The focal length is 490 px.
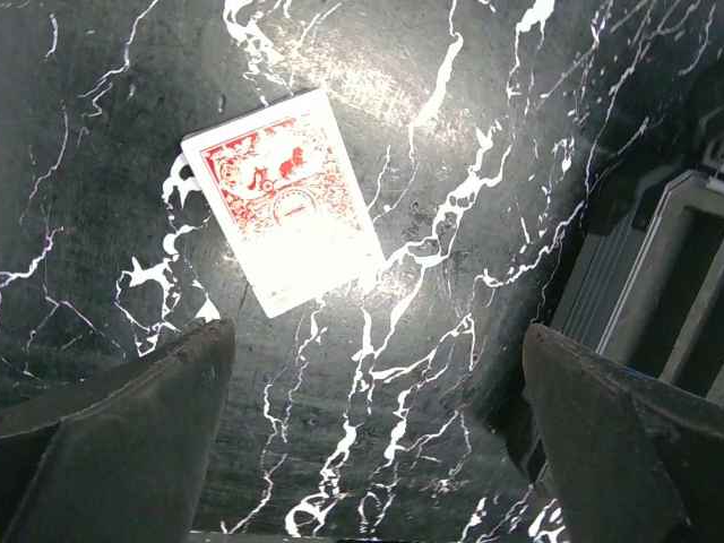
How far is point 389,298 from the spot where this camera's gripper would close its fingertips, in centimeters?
12.9

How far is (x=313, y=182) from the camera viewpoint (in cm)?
22.5

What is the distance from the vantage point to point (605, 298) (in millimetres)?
265

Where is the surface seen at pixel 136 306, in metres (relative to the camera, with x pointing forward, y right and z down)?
(0.240, -0.109, 0.017)

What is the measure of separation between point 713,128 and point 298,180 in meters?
0.20

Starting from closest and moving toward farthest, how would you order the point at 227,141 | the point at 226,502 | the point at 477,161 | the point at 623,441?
the point at 623,441, the point at 227,141, the point at 477,161, the point at 226,502

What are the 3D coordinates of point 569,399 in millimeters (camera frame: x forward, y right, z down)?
(109, 48, 29)

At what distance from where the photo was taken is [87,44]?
20.0 centimetres

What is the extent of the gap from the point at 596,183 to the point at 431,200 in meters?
0.11

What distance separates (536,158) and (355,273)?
4.87 inches

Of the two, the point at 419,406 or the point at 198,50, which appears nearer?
the point at 198,50

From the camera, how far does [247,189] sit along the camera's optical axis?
21.8cm

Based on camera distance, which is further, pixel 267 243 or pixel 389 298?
pixel 389 298

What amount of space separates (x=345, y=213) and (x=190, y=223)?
73 mm

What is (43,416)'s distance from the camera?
3.07 inches

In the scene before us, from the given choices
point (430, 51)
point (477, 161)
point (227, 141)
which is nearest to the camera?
point (227, 141)

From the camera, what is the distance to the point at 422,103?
245 millimetres

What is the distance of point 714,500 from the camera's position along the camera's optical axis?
0.06 m

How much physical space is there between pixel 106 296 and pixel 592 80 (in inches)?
10.91

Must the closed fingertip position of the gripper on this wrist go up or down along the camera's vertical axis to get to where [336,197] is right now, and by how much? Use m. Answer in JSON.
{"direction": "up", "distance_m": 0.054}

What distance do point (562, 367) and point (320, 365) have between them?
7.22 inches

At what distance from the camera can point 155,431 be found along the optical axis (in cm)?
10.2

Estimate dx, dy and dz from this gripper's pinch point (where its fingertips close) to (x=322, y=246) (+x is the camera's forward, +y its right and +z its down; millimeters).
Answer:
(88, -23, -31)

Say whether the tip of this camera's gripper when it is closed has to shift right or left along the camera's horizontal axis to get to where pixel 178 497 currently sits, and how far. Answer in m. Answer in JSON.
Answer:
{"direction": "left", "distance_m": 0.046}

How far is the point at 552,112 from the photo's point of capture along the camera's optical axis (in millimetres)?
266

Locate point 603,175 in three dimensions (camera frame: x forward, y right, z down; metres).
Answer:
(0.290, 0.147, -0.058)

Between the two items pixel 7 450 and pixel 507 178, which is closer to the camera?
pixel 7 450
